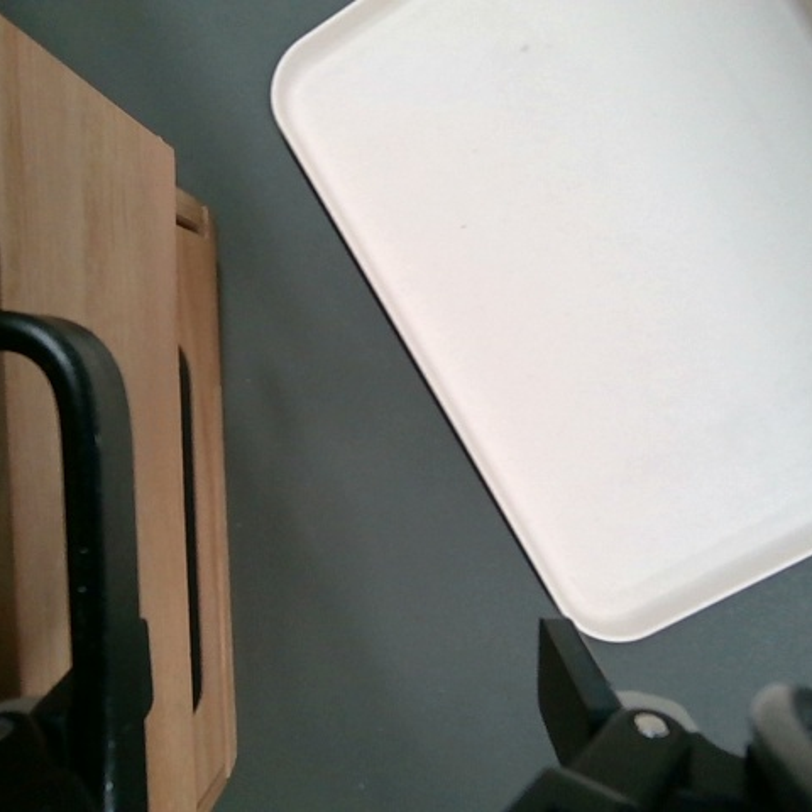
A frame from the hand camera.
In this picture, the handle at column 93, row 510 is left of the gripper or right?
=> Left
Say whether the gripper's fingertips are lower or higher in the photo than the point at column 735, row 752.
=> Higher
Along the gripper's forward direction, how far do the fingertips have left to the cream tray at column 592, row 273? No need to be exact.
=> 8 in
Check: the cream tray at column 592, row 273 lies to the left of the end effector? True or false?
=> False
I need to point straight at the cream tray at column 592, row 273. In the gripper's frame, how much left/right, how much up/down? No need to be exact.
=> Right by 5 in; up by 4 in
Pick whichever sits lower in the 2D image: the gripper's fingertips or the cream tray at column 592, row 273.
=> The gripper's fingertips
